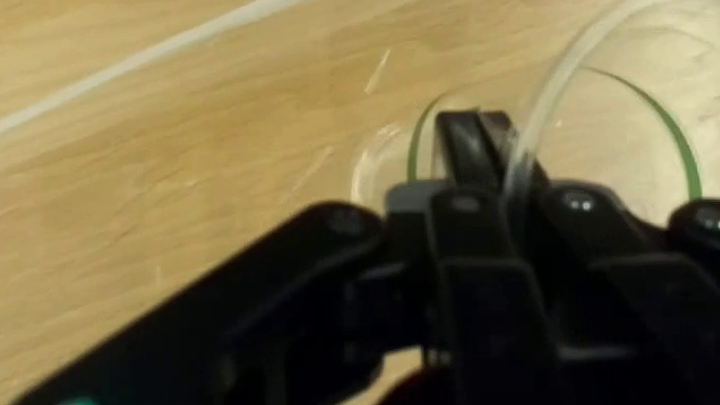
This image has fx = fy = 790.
<question>Point 591,255 or point 372,147: which one is farther away from the camera?
(1) point 372,147 (2) point 591,255</question>
<answer>1</answer>
<question>If I'm looking through this camera, how far away is point 703,72?
(1) 11.9 inches (2) 19.5 inches (3) 31.9 inches (4) 52.1 inches</question>
<answer>1</answer>
<question>What's the camera's distance to point 545,68?
(1) 56.1 inches (2) 20.3 inches (3) 33.7 inches (4) 12.2 inches</question>
<answer>4</answer>
<question>What depth would a depth sensor at the camera report for point 36,348?
(1) 23.9 inches (2) 11.1 inches (3) 16.3 inches (4) 35.0 inches</question>
<answer>2</answer>
<question>Camera distance of point 443,89?
(1) 7.2 inches (2) 33.5 inches (3) 20.1 inches (4) 12.0 inches</question>
<answer>4</answer>
<question>I need the actual distance from point 443,89 to point 254,25, not the on-screen one.
(1) 5.9 inches (2) 1.6 inches (3) 3.0 inches</question>
<answer>3</answer>
<question>What is the direct line distance between point 372,147 and point 591,255?
(1) 1.8 inches (2) 0.8 inches (3) 3.7 inches (4) 7.7 inches</question>
<answer>4</answer>
